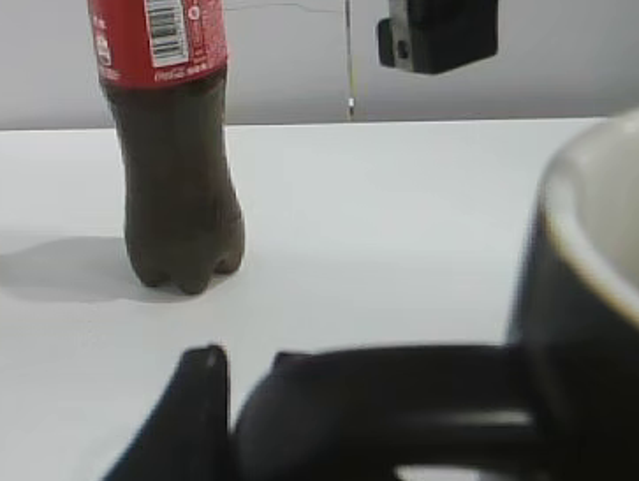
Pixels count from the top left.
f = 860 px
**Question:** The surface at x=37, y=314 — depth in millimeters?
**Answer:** 422 mm

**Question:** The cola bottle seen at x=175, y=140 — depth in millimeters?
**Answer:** 395 mm

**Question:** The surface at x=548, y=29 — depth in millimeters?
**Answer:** 610 mm

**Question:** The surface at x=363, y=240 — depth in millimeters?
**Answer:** 474 mm

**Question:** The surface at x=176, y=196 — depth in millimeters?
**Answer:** 410 mm

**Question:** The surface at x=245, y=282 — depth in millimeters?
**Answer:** 441 mm

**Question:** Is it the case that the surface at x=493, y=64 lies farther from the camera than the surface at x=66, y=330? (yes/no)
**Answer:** yes

